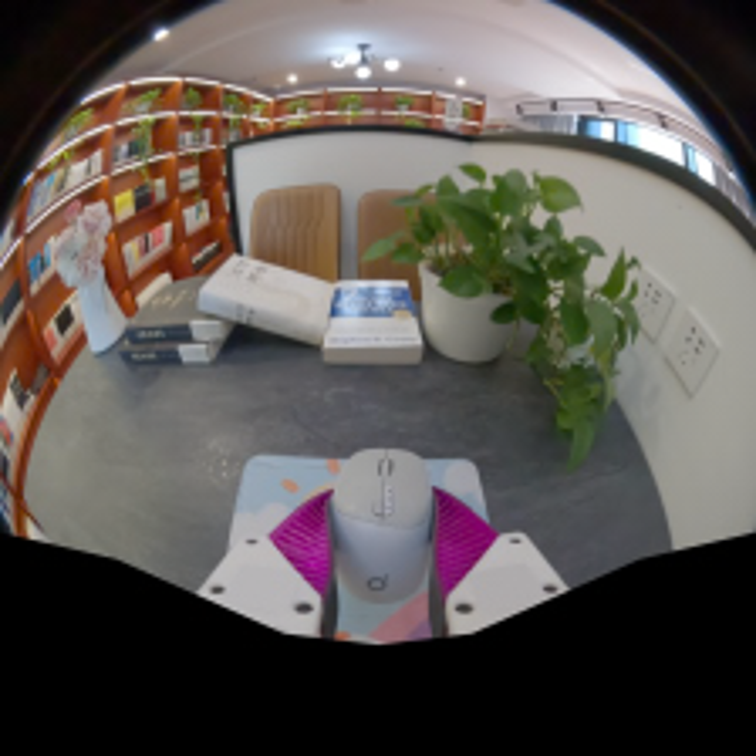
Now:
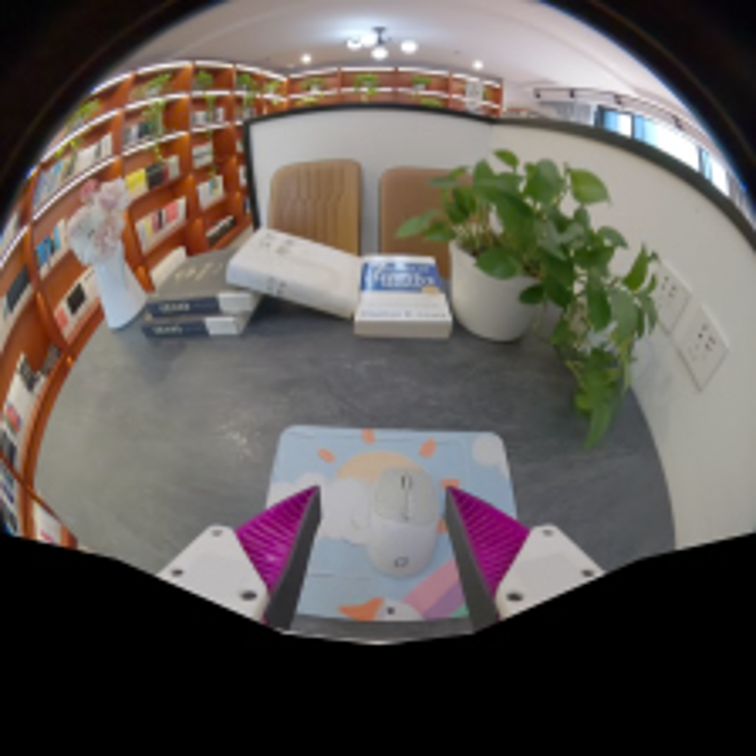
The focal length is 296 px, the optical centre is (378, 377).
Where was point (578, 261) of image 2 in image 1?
[551, 274]
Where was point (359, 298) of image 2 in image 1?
[328, 325]
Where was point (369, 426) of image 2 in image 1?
[335, 456]
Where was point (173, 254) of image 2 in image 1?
[160, 279]
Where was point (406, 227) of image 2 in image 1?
[373, 250]
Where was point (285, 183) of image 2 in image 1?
[265, 210]
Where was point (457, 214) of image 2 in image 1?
[423, 234]
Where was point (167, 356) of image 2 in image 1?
[142, 382]
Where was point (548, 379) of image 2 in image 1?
[526, 400]
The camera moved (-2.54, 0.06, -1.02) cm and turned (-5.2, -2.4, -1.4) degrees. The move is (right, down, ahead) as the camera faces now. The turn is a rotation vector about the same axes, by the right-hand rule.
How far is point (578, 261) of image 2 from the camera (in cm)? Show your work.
Same point in image 1: (551, 274)
Lens distortion: too large to triangulate
Depth by eye ≈ 25.8 cm
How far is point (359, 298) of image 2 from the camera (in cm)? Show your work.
Same point in image 1: (328, 325)
Lens distortion: small
Corrected for the turn = (328, 325) rotated by (5.2, 2.4, 1.4) degrees = (341, 296)
Shift in x = 341 - 359 = -18 px
Pixels from centre = 341 - 378 = -37 px
Depth = (focal length * move right - pixels from centre * move ahead) / shift = (296 * (-2.54) - (-37) * (-1.02)) / (-18) = (-751.84 - 37.74) / (-18) = -789.58 / (-18) = 43.9 cm
